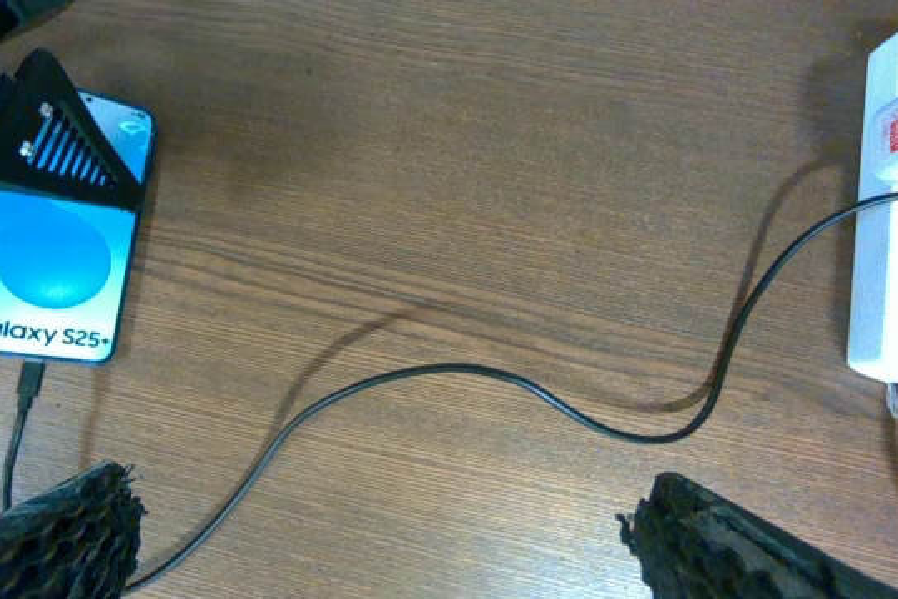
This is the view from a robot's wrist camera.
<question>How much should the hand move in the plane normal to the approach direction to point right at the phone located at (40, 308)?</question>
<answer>Left: 20.2 cm, down: 6.1 cm.</answer>
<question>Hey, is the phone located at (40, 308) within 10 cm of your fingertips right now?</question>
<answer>Nope.</answer>
